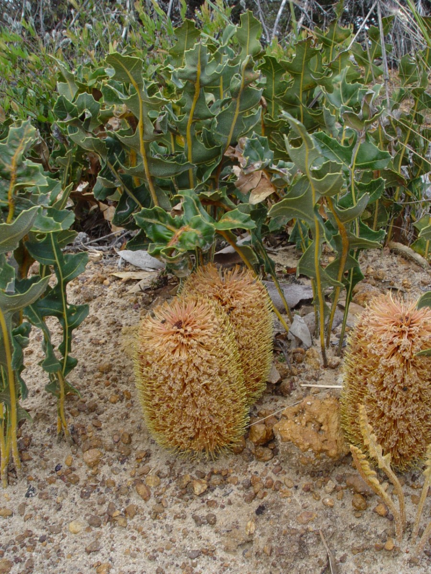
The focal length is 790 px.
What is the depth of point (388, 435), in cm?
59.6
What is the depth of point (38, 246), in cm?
64.2
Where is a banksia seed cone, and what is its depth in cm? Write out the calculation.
Location: (190, 378)
Opposite edges: (177, 298), (203, 452)
Apparent span = sqrt((203 - 177)^2 + (452 - 298)^2) = 156 px
Physical span ≈ 12.0 cm
Distance = focal length * physical span / apparent span = 790 * 12.0 / 156 = 60.8 cm
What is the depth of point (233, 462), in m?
0.659
